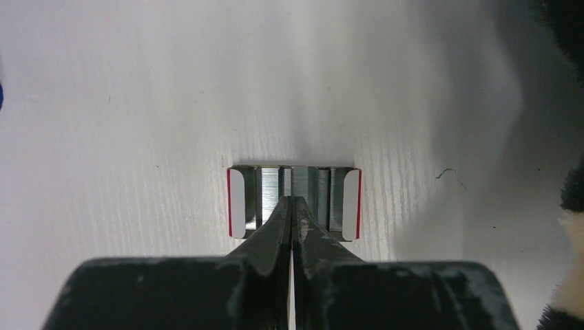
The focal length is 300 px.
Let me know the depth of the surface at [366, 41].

about 15.5 cm

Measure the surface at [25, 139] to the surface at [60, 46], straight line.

about 5.9 cm

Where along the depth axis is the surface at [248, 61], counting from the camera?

about 16.0 cm

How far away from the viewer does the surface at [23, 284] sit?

about 18.6 cm

